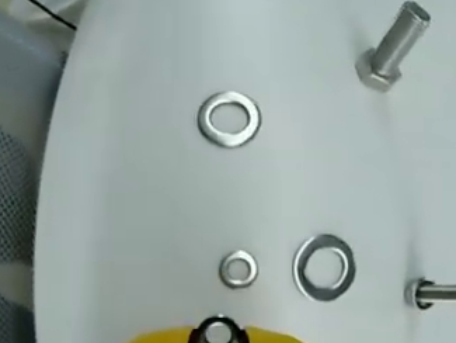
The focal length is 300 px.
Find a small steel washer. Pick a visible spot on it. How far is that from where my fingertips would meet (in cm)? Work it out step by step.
Where the fingertips would meet: pixel (214, 336), depth ≈ 12.5 cm
Small steel washer: pixel (237, 99), depth ≈ 17.0 cm
Ahead = object depth − fingertip depth = 17.0 − 12.5 = 4.5 cm
Right of the fingertips ≈ 1.5 cm
Down from the fingertips ≈ -12.2 cm
Straight-line distance = √(ahead² + right² + down²) = √(4.5² + 1.5² + (-12.2)²) = 13.1 cm
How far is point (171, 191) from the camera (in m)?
0.159
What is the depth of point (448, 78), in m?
0.175
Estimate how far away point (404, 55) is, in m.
0.140
